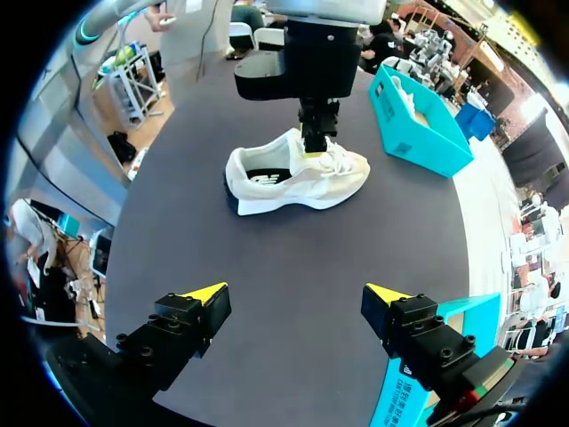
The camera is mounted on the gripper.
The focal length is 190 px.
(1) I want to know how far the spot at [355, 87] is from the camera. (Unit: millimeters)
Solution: Looking through the camera, the spot at [355, 87] is about 581 millimeters away.
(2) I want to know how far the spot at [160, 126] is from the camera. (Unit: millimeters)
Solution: Looking through the camera, the spot at [160, 126] is about 1267 millimeters away.
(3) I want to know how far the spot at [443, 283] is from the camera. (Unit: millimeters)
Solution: Looking through the camera, the spot at [443, 283] is about 359 millimeters away.
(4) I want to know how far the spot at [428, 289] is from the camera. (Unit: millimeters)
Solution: Looking through the camera, the spot at [428, 289] is about 347 millimeters away.
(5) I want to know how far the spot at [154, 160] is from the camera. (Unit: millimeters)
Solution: Looking through the camera, the spot at [154, 160] is about 350 millimeters away.
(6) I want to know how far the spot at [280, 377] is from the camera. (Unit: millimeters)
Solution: Looking through the camera, the spot at [280, 377] is about 248 millimeters away.
